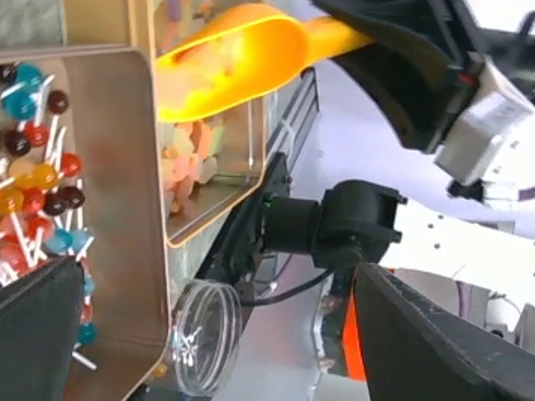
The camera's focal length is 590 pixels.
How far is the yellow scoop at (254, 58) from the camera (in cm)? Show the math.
Real span ≈ 5.8 cm
Edges: (230, 9), (270, 91)
Span in the image = √((270 − 230)² + (91 − 9)²) = 91 px
Distance = focal length × real span / span in the image = 590 × 5.8 / 91 = 37.6 cm
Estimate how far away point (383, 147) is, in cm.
91.4
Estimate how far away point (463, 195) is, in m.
0.349
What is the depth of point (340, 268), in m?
0.618
